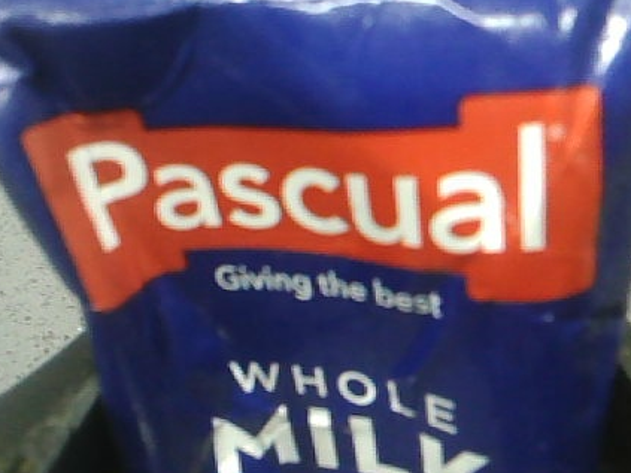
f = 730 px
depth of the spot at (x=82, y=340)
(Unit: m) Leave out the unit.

0.094

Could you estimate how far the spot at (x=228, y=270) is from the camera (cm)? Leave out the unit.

6.9

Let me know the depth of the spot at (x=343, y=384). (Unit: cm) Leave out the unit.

7.4

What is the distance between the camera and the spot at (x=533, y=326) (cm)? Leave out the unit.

6.7

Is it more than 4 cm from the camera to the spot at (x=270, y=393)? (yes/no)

Yes.

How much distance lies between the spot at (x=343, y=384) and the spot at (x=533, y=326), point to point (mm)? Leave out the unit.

20

